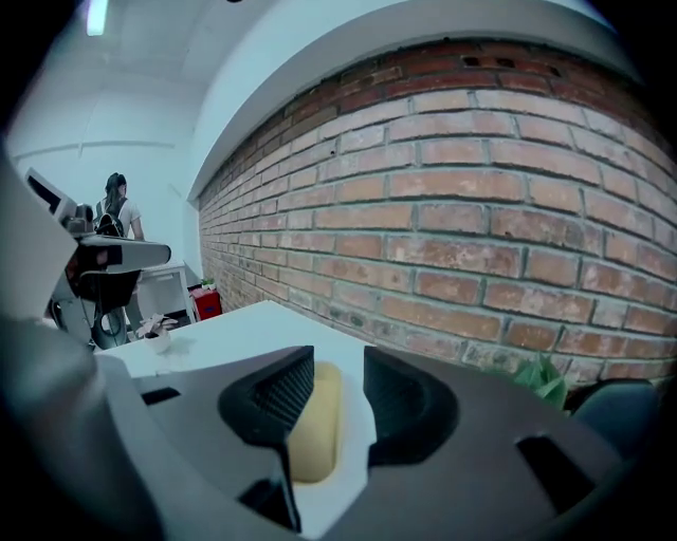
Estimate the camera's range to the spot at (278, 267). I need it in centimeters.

51.8 cm

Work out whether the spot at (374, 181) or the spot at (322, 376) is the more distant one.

The spot at (374, 181)

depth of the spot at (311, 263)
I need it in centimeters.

41.9 cm

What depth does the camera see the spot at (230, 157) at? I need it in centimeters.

72.0 cm

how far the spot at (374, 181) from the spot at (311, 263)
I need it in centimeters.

25.1 cm

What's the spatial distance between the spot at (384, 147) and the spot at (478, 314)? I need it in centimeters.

34.8 cm

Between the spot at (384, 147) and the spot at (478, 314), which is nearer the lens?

The spot at (478, 314)

